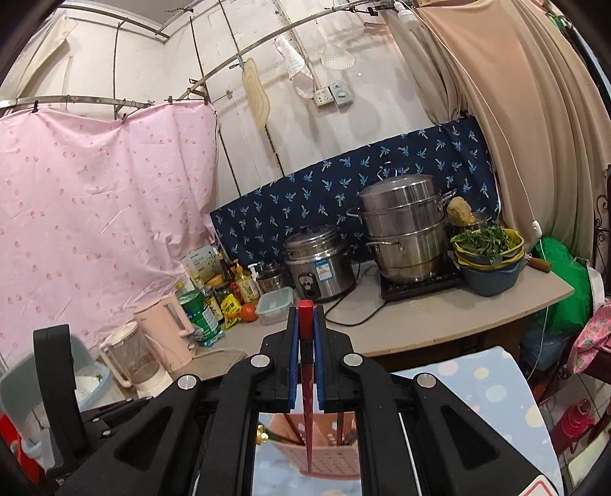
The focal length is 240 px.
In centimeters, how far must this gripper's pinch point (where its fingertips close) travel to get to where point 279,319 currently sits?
77.2

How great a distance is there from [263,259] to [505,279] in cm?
113.5

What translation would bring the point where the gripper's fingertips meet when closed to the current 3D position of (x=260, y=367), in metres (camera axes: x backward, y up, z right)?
(0.056, -0.001, -0.017)

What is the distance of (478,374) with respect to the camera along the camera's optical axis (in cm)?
35.9

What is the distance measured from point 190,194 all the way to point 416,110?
3.957 feet

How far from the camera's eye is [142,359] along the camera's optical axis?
2.173ft

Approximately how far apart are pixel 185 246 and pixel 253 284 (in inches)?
16.14

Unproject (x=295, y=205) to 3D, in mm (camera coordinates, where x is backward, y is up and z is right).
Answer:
(-1106, 244, -54)

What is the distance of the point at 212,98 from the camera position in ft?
3.663

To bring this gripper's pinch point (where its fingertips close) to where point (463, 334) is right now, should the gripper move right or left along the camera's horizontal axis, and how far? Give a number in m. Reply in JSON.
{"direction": "right", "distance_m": 0.387}

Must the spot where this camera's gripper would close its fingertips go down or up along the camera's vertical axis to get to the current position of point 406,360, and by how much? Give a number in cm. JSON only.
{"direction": "down", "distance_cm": 25.2}

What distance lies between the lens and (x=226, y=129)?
1175mm

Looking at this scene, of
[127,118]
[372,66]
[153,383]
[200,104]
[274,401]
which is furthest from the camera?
[200,104]

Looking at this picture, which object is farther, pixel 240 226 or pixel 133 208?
pixel 240 226

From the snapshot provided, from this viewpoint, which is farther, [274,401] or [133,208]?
[133,208]

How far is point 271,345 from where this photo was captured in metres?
0.090

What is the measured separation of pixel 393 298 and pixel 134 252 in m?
0.985

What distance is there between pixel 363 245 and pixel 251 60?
1.017m

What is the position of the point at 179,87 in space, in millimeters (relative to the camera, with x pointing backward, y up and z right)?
(-1034, 1052, -796)

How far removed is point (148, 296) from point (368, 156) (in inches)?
43.42

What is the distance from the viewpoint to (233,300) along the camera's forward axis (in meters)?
1.034

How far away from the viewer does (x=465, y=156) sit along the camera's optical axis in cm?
76.0

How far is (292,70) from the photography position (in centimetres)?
75.8

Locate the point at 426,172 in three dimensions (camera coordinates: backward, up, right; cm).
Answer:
(-89.9, 37.0, 52.5)

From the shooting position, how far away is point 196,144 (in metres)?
1.082

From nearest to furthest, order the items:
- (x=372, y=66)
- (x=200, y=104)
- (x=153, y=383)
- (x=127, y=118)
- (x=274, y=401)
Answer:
(x=274, y=401)
(x=153, y=383)
(x=127, y=118)
(x=372, y=66)
(x=200, y=104)

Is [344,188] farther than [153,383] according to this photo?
Yes
